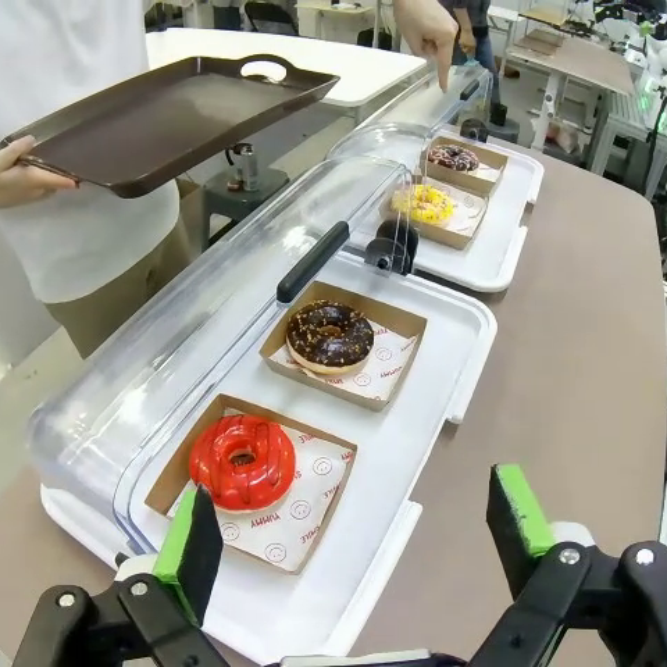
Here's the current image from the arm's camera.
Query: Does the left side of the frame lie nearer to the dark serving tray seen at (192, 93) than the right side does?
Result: yes
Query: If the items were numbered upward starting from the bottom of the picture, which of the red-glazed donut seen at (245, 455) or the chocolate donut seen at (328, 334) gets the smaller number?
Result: the red-glazed donut
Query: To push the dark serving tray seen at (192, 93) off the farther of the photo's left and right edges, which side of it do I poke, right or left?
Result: left
